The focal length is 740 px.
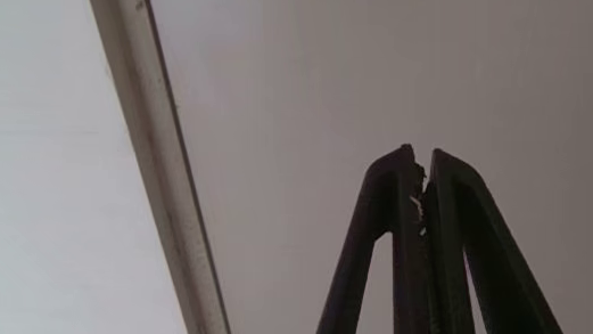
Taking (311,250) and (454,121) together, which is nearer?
(454,121)

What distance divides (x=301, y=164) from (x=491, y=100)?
178mm

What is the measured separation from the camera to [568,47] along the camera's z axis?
0.573m

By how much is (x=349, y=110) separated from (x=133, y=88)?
0.181 metres

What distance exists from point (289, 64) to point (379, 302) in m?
0.280

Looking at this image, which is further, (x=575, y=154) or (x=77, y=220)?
(x=77, y=220)

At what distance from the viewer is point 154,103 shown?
2.165ft

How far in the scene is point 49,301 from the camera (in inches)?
31.24

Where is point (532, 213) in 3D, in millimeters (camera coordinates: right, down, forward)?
(220, 43, 678)

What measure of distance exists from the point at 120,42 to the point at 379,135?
22.6 centimetres

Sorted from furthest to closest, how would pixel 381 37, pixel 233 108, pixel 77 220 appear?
pixel 77 220 → pixel 233 108 → pixel 381 37

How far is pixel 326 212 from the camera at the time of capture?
70.9 cm

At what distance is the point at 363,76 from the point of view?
61.4cm

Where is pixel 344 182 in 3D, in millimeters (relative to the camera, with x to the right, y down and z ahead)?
(46, 15, 682)

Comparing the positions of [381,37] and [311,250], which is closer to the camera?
[381,37]

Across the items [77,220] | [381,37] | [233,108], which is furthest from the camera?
[77,220]

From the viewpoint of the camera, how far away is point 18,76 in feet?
2.054

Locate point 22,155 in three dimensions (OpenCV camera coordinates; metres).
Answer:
(-0.238, -0.009, 0.676)

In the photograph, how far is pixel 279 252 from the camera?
29.50 inches

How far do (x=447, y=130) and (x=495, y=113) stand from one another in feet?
0.140

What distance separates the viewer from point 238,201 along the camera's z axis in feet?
2.347

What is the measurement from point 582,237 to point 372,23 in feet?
0.967

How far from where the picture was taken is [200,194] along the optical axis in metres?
0.716
